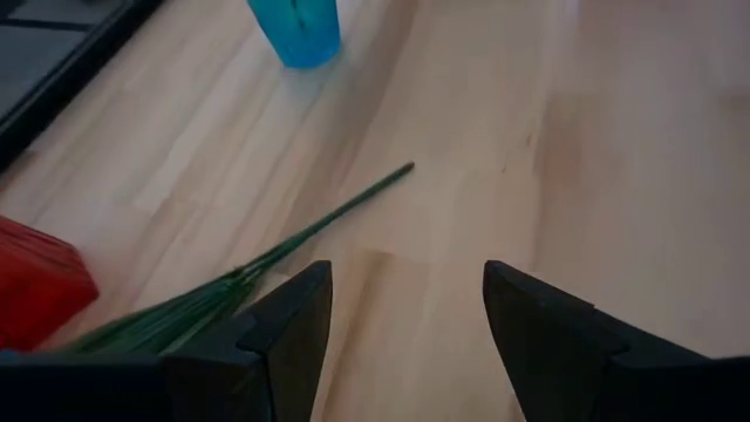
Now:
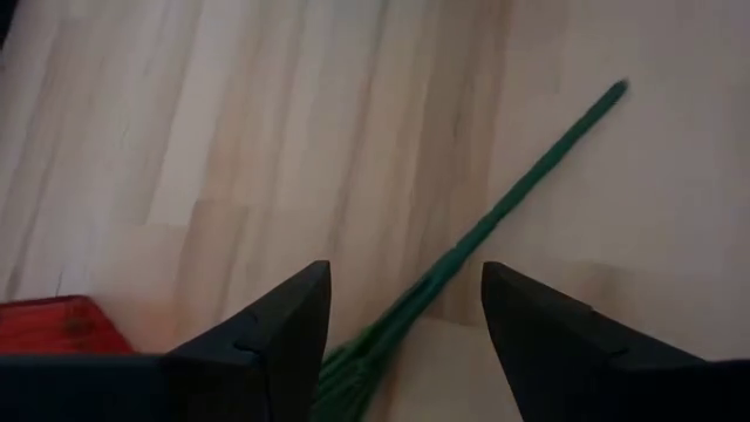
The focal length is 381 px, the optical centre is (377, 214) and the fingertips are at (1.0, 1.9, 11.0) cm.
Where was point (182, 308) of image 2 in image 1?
[133, 261]
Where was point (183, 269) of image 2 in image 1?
[143, 237]
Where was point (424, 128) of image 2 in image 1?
[308, 174]
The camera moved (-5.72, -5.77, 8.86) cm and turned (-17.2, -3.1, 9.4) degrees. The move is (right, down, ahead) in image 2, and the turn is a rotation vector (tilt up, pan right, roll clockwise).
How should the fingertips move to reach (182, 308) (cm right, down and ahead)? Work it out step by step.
In image 1: (133, 261)
Lens distortion: small
Without the rotation = (133, 261) rotated by (17.2, 3.1, -9.4) degrees = (164, 183)
Parallax in y = 183 − 308 = -125 px
Pixels from centre = 183 − 214 = -31 px
Depth = (focal length × move down − pixels from centre × move ahead) ÷ parallax = (381 × (-5.77) − (-31) × 8.86) ÷ (-125) = (-2198.37 − (-274.66)) ÷ (-125) = -1923.71 ÷ (-125) = 15.4 cm
Right of the camera ≈ -8.0 cm
Down from the camera ≈ 3.9 cm
From the fingertips = (right, down, depth) − fingertips = (-8.0, 3.9, 15.4) − (1.0, 1.9, 11.0) = (-9.0, 2.0, 4.4) cm
Is that point where the fingertips would close? no
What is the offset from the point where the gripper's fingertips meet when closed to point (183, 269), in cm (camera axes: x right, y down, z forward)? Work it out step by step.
In image 1: (143, 237)
Lens distortion: small
Without the rotation = (143, 237) rotated by (17.2, 3.1, -9.4) degrees = (165, 159)
Parallax in y = 159 − 269 = -110 px
Pixels from centre = 159 − 214 = -55 px
Depth = (focal length × move down − pixels from centre × move ahead) ÷ parallax = (381 × (-5.77) − (-55) × 8.86) ÷ (-110) = (-2198.37 − (-487.3)) ÷ (-110) = -1711.07 ÷ (-110) = 15.6 cm
Right of the camera = (x − centre x) × depth ÷ focal length = (183 − 377) × 15.6 ÷ 381 = -7.9 cm
Down from the camera = (y − centre y) × depth ÷ focal length = (269 − 214) × 15.6 ÷ 381 = 2.3 cm
From the fingertips = (right, down, depth) − fingertips = (-7.9, 2.3, 15.6) − (1.0, 1.9, 11.0) = (-8.9, 0.4, 4.6) cm
Is that point where the fingertips would close? no
